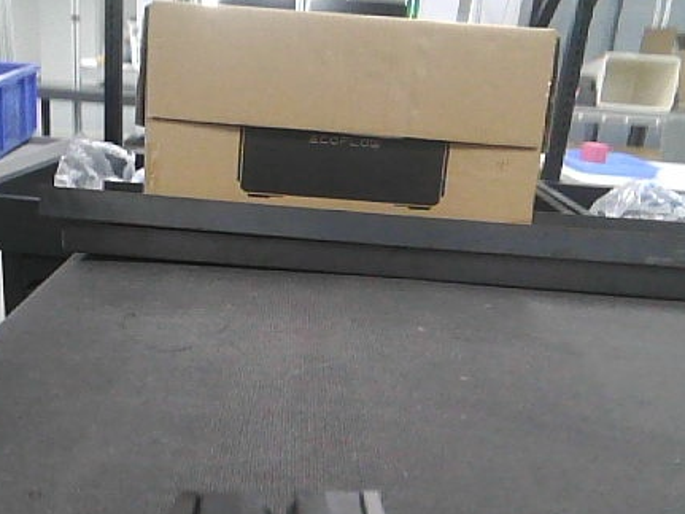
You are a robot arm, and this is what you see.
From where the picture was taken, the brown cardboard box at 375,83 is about 0.875 metres away.
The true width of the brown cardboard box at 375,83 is 0.212 metres.
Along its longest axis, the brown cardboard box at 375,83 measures 0.453 metres.
